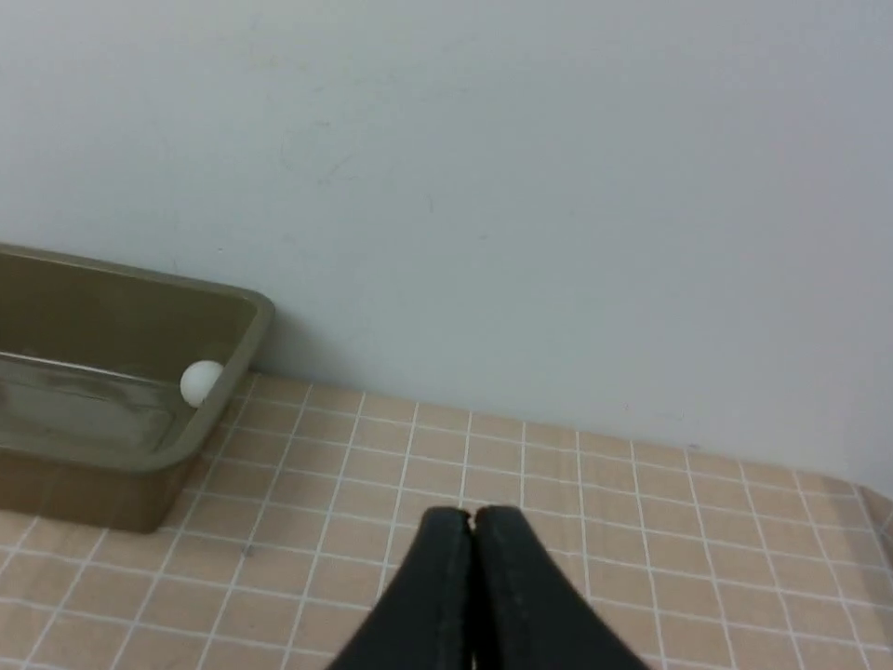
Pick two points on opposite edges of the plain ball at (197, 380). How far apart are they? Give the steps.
Physical size ≈ 3.8 cm
Opposite edges: (185, 401), (210, 360)
Apparent size = √((210 - 185)² + (401 - 360)²) = 48 px
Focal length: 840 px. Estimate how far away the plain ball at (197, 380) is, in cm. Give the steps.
Depth = focal length · physical size / apparent size = 840 · 3.8 / 48 = 66.5 cm
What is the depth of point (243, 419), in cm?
70.2
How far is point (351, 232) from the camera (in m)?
0.68
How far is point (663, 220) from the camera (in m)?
0.64
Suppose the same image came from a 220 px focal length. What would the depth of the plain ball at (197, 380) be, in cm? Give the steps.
Depth = focal length · physical size / apparent size = 220 · 3.8 / 48 = 17.4 cm
